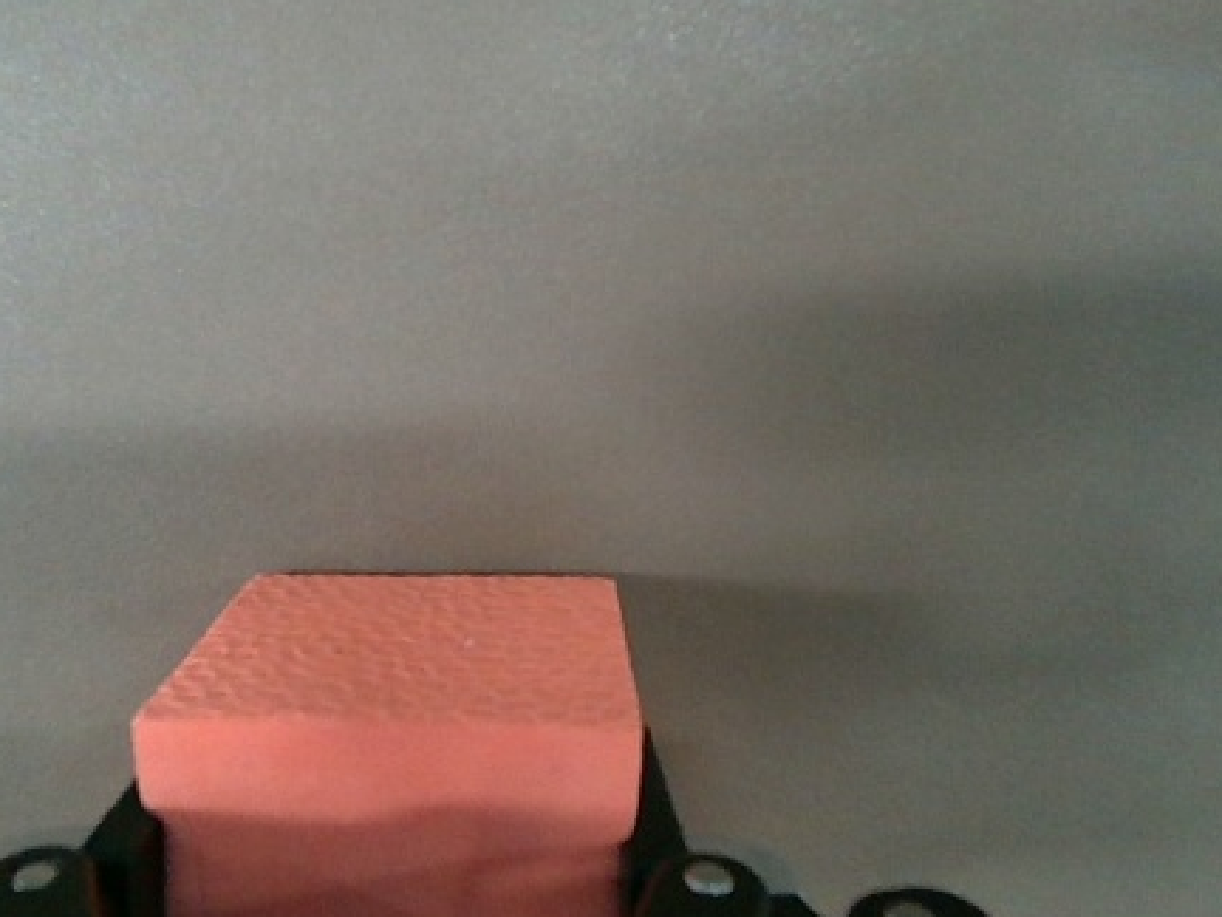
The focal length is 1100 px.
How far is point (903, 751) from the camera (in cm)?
18.3
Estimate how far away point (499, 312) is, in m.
0.17
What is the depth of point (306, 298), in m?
0.17
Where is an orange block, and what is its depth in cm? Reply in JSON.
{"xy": [391, 762], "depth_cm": 12.9}
